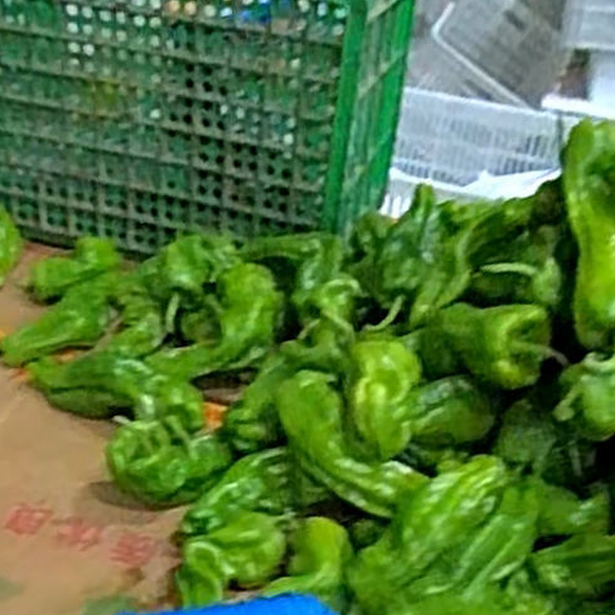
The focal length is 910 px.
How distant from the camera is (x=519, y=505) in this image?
606mm

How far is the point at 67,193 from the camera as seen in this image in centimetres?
108.6

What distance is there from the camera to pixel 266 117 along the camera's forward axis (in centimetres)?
99.1

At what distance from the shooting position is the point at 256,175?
40.28 inches

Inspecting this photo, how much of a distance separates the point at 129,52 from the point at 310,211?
0.847 ft

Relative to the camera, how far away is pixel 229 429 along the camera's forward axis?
729 mm

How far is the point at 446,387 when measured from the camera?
0.685 metres

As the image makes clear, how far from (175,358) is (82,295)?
5.16 inches

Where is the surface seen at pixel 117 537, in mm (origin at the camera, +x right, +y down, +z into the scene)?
(-144, 175, 670)

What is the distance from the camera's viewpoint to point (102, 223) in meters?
1.093

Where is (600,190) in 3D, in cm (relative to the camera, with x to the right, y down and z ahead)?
(21.0, -8.2, 68.3)

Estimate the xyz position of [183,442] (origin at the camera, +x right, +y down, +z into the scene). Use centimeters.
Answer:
(-10.3, 11.2, 73.9)

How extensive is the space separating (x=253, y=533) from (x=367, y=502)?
3.57 inches

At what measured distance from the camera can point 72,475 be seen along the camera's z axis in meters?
0.718

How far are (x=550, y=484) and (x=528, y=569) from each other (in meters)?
0.095

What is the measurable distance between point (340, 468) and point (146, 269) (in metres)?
0.393

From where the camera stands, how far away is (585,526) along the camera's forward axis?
2.070 ft

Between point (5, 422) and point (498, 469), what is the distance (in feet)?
1.383
